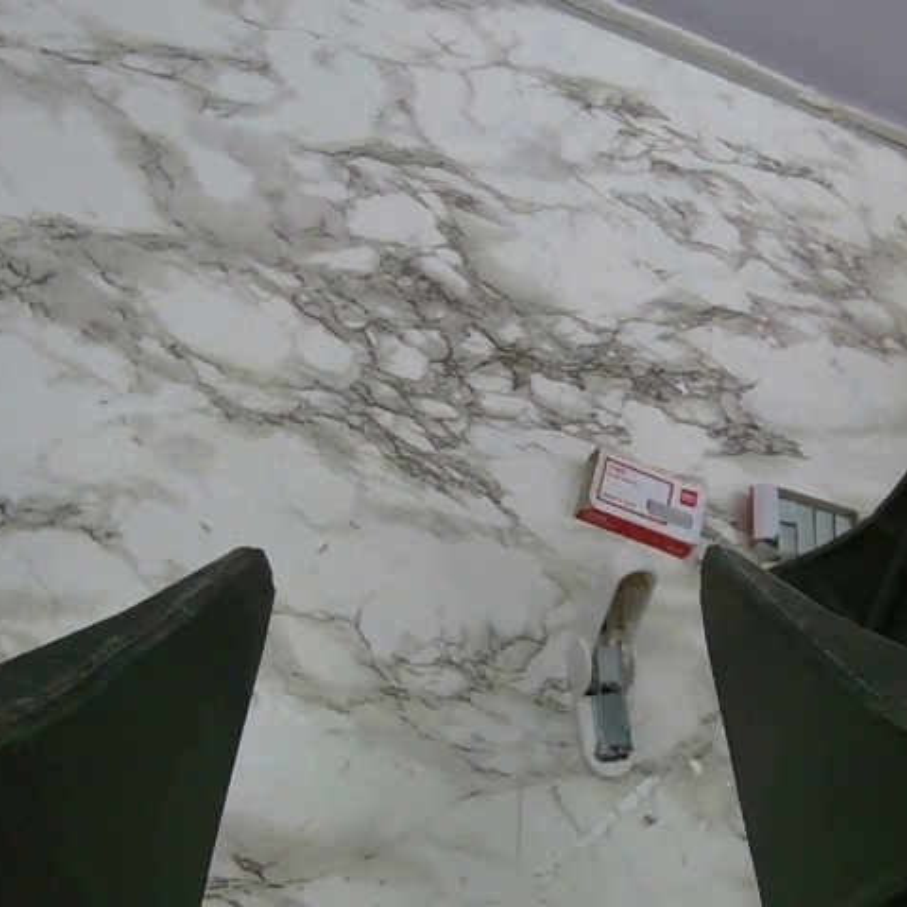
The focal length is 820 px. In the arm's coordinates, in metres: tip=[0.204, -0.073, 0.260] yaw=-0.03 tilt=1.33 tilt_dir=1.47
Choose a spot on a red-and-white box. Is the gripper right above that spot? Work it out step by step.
Red-and-white box: pixel (641, 501)
Spot straight below the gripper: (334, 740)
Gap right in the picture ~ 0.151 m
Gap up in the picture ~ 0.129 m
Picture right, in the arm's axes = (cos(yaw), sin(yaw)) = (cos(-0.03), sin(-0.03)) = (1.000, -0.030)
Picture up, in the arm's axes = (-sin(yaw), cos(yaw)) = (0.030, 1.000)
Move = gap right * picture right + gap up * picture up = 0.151 * (1.000, -0.030) + 0.129 * (0.030, 1.000) = (0.155, 0.124) m
New position = tip + move = (0.204, -0.073) + (0.155, 0.124) = (0.359, 0.051) m
Length of the move = sqrt(0.155**2 + 0.124**2) = 0.198 m
Lined up (within 0.02 m)? 0.198 >= 0.02, so no
